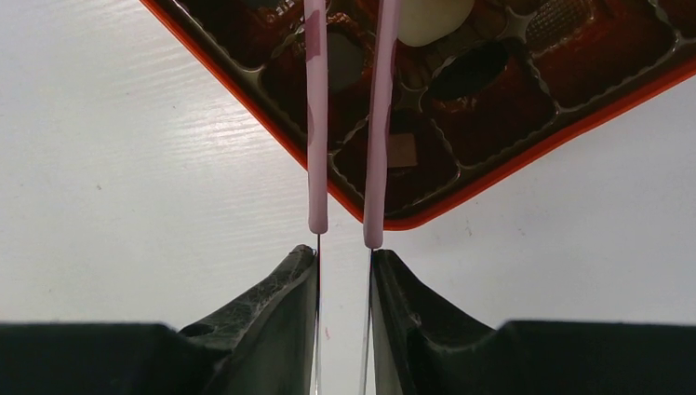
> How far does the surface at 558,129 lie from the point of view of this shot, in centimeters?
15.8 centimeters from the camera.
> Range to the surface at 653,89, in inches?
Close to 6.0 inches.
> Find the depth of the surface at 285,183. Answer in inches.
9.4 inches.
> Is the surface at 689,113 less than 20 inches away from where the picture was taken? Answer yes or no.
Yes.
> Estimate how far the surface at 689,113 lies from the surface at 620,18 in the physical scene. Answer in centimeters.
Estimated: 8.6 centimeters.
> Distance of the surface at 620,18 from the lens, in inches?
I'd say 6.7 inches.
